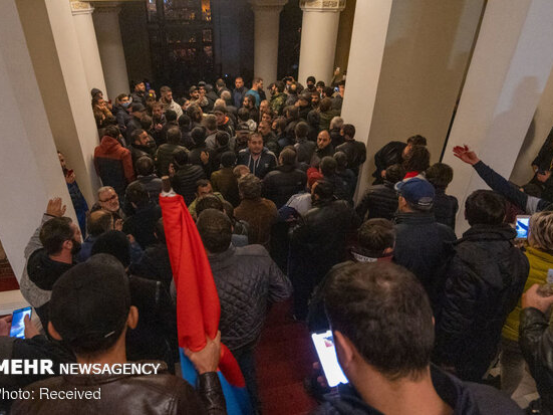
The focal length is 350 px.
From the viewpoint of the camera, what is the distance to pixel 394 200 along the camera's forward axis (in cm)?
358

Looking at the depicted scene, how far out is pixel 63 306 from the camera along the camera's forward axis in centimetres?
129

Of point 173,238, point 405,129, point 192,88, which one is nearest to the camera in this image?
point 173,238

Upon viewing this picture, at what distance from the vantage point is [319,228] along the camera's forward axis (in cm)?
306

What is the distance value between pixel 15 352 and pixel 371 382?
158 cm

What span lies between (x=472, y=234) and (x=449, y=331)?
683 mm

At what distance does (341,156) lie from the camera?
4.02m

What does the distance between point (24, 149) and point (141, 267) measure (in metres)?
1.38

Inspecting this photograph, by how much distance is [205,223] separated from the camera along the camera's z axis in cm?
206

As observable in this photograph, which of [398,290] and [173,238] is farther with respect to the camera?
[173,238]

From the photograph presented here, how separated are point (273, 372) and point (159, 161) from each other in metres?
2.96

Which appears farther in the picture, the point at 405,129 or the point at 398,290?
the point at 405,129

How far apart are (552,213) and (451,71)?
12.8 ft

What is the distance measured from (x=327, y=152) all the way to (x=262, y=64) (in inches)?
300

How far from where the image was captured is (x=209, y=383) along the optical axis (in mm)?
1534

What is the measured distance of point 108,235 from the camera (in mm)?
2320

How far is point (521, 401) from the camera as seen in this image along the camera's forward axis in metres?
2.81

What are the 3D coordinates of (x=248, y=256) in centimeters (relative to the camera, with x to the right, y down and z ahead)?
(-18, 31, 222)

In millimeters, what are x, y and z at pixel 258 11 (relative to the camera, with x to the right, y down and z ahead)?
(-551, -6016, 10849)

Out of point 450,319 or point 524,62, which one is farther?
point 524,62

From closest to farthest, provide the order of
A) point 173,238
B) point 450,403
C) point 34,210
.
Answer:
point 450,403 < point 173,238 < point 34,210

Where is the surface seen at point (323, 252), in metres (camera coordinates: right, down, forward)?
(0.44, 0.42, 3.26)

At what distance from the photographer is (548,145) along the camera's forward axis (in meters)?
5.43
